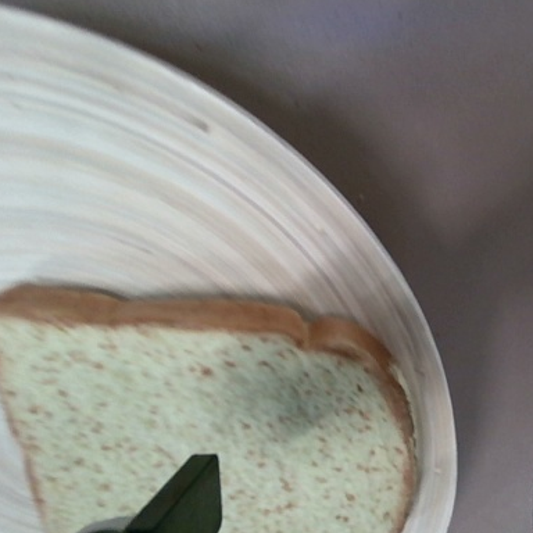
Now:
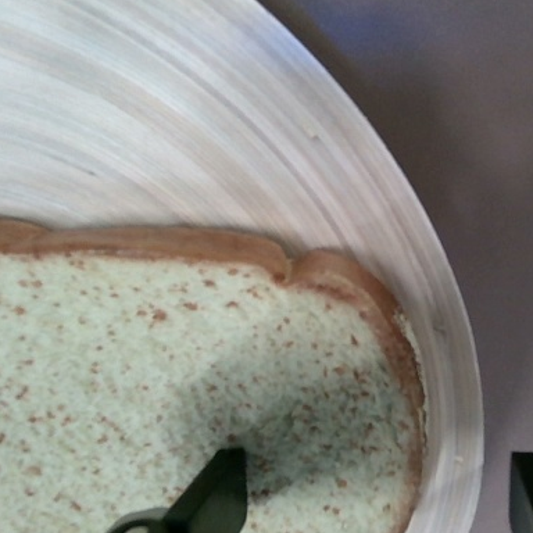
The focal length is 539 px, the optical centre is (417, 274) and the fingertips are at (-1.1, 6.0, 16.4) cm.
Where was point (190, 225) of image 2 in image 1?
[227, 294]
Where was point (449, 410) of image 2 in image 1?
[429, 433]
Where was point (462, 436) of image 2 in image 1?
[440, 453]
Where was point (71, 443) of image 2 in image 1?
[134, 467]
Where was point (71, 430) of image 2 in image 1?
[134, 457]
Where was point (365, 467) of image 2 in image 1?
[368, 484]
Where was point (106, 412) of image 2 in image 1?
[162, 444]
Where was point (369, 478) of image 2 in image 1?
[372, 492]
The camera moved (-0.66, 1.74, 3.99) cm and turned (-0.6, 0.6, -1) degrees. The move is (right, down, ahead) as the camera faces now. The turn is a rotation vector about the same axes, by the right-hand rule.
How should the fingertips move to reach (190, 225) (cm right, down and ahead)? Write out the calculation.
Match in image 1: (227, 294)
Lens distortion: small
Corrected for the turn = (227, 294) rotated by (0.6, -0.6, 1) degrees = (220, 285)
Disparity in y = 285 - 225 = 60 px
Pixels from centre = 285 - 274 = 11 px
Depth = (focal length × move down - pixels from centre × move ahead) / disparity = (539 × 1.74 - 11 × 3.99) / 60 = (937.86 - 43.89) / 60 = 893.97 / 60 = 14.9 cm
Right of the camera = (x - centre x) × depth / focal length = (190 - 417) × 14.9 / 539 = -6.3 cm
Down from the camera = (y - centre y) × depth / focal length = (225 - 274) × 14.9 / 539 = -1.4 cm
Offset = (right, down, depth) - fingertips = (-6.3, -1.4, 14.9) - (-1.1, 6.0, 16.4) = (-5.2, -7.4, -1.5) cm
Would closing now pinch that exact spot? no
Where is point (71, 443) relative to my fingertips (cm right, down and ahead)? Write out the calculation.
Match in image 1: (134, 467)
Lens distortion: small
Corrected for the turn = (134, 467) rotated by (0.6, -0.6, 1) degrees = (125, 457)
Disparity in x = 125 - 71 = 54 px
Pixels from centre = 125 - 417 = -292 px
Depth = (focal length × move right - pixels from centre × move ahead) / disparity = (539 × (-0.66) - (-292) × 3.99) / 54 = (-355.74 - (-1165.08)) / 54 = 809.34 / 54 = 15.0 cm
Right of the camera = (x - centre x) × depth / focal length = (71 - 417) × 15.0 / 539 = -9.6 cm
Down from the camera = (y - centre y) × depth / focal length = (443 - 274) × 15.0 / 539 = 4.7 cm
Offset = (right, down, depth) - fingertips = (-9.6, 4.7, 15.0) - (-1.1, 6.0, 16.4) = (-8.5, -1.3, -1.4) cm
Would closing now pinch that exact spot? no
